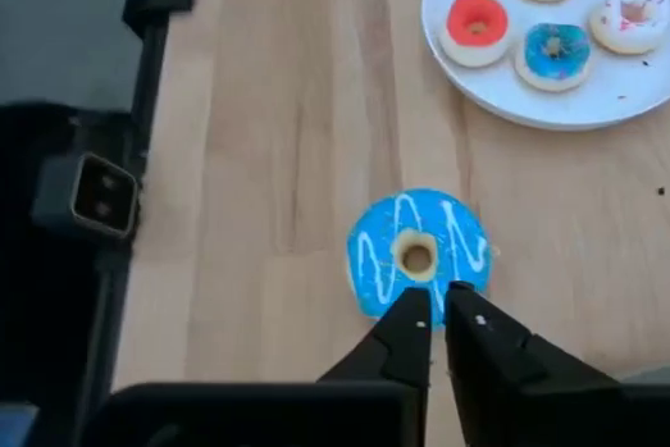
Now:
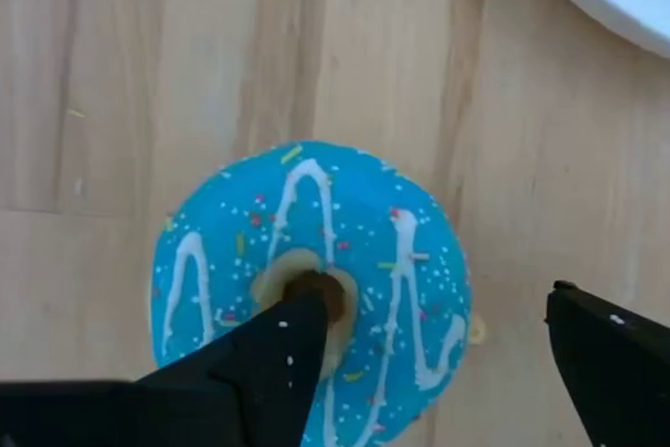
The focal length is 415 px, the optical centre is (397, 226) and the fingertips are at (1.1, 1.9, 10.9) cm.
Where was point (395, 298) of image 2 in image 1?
[451, 235]
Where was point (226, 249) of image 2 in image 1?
[377, 234]
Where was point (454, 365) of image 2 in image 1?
[487, 262]
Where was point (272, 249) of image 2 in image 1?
[396, 229]
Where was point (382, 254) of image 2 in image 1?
[441, 219]
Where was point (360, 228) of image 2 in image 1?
[429, 213]
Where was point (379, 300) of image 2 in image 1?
[445, 238]
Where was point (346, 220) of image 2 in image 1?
[423, 211]
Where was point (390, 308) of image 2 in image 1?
[450, 239]
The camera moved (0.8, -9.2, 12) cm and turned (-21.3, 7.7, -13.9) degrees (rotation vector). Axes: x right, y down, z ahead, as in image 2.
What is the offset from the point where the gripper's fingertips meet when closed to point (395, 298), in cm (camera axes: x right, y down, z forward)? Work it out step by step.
Same point in image 1: (451, 235)
Lens distortion: small
Corrected for the turn = (451, 235) rotated by (21.3, -7.7, 13.9) degrees = (412, 83)
Disparity in y = 83 - 298 = -215 px
Pixels from centre = 83 - 226 = -143 px
Depth = (focal length * move down - pixels from centre * move ahead) / disparity = (415 * (-9.2) - (-143) * 12) / (-215) = (-3818 - (-1716)) / (-215) = -2102 / (-215) = 9.8 cm
Right of the camera = (x - centre x) * depth / focal length = (395 - 397) * 9.8 / 415 = 0.0 cm
Down from the camera = (y - centre y) * depth / focal length = (298 - 226) * 9.8 / 415 = 1.7 cm
From the fingertips = (right, down, depth) - fingertips = (0.0, 1.7, 9.8) - (1.1, 1.9, 10.9) = (-1.1, -0.2, -1.1) cm
Between the fingers? yes
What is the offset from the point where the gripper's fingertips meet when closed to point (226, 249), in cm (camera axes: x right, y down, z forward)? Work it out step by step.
Same point in image 1: (377, 234)
Lens distortion: small
Corrected for the turn = (377, 234) rotated by (21.3, -7.7, 13.9) degrees = (335, 61)
Disparity in y = 61 - 249 = -188 px
Pixels from centre = 61 - 226 = -165 px
Depth = (focal length * move down - pixels from centre * move ahead) / disparity = (415 * (-9.2) - (-165) * 12) / (-188) = (-3818 - (-1980)) / (-188) = -1838 / (-188) = 9.8 cm
Right of the camera = (x - centre x) * depth / focal length = (226 - 397) * 9.8 / 415 = -4.0 cm
Down from the camera = (y - centre y) * depth / focal length = (249 - 226) * 9.8 / 415 = 0.5 cm
From the fingertips = (right, down, depth) - fingertips = (-4.0, 0.5, 9.8) - (1.1, 1.9, 10.9) = (-5.1, -1.4, -1.1) cm
Between the fingers? no
